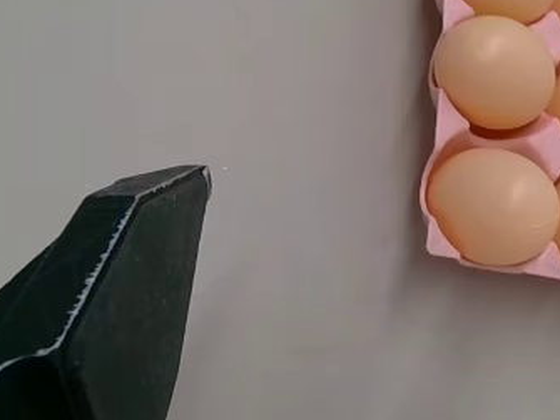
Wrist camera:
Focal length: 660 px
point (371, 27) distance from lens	10 in
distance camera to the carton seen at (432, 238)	8 in
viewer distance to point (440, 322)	9 in
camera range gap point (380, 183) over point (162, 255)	6 in
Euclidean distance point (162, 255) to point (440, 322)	6 in
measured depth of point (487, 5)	9 in
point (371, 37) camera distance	10 in
